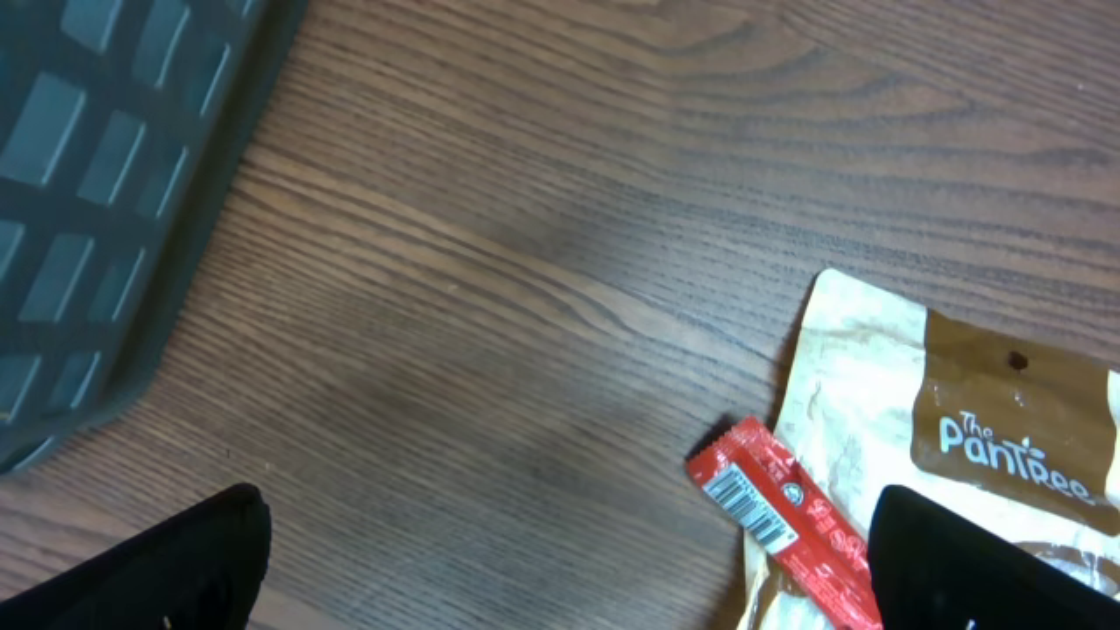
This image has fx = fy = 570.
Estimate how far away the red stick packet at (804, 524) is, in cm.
20.2
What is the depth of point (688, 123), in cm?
22.7
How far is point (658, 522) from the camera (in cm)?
21.8
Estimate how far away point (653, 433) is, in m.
0.22
